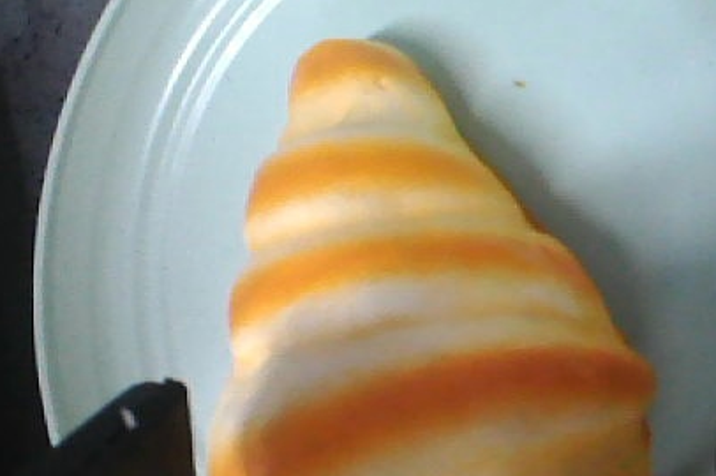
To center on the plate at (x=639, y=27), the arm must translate right.
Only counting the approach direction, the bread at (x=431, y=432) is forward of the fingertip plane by 7 millimetres.
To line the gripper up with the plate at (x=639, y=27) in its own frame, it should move 36 millimetres to the right and 43 millimetres up.
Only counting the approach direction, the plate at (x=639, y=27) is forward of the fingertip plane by 74 millimetres.
